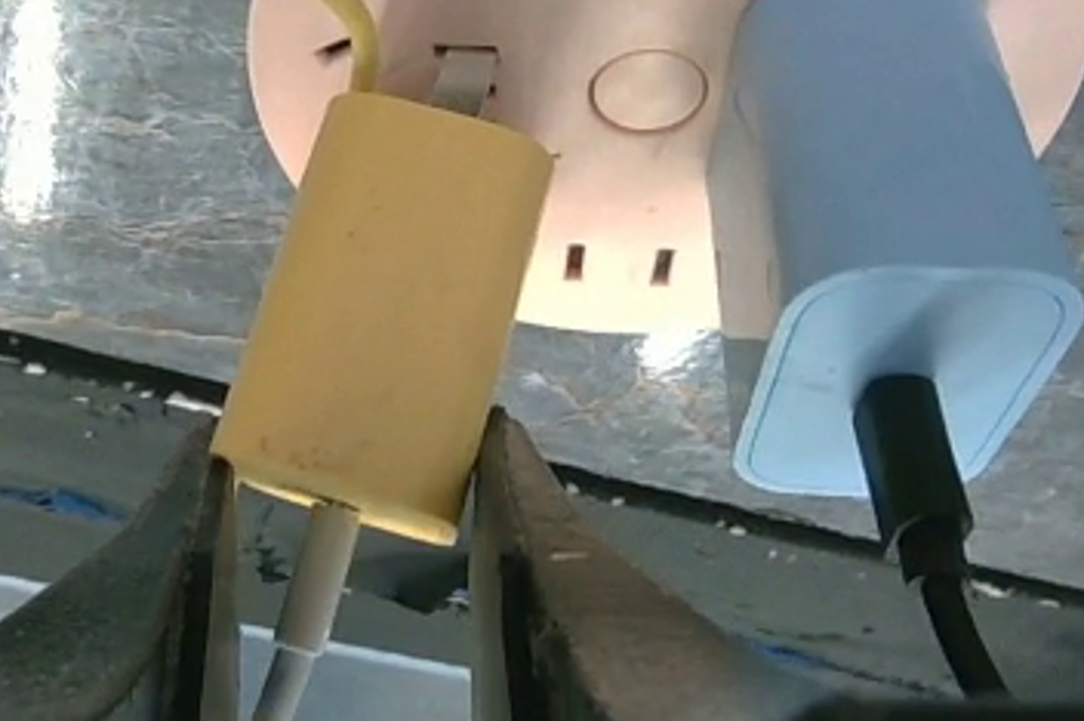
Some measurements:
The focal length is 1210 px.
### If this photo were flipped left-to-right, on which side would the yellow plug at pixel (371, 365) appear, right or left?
right

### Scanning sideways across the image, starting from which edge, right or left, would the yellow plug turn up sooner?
left

